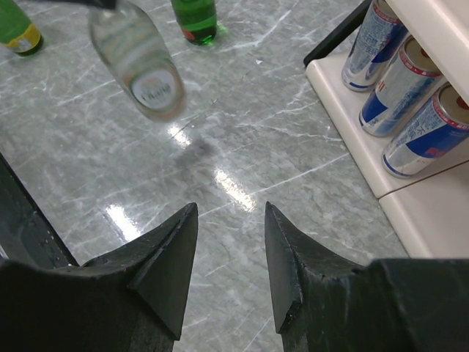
How far ahead of the fingertips is the green bottle at (196,15), measured along the gripper's pointing direction?
40.1 cm
Is the arm lined up on the green bottle at (196,15), give or take 5 cm? Answer yes or no.
no
How distant is the can at (411,75) from the gripper fingertips?
25.9 cm
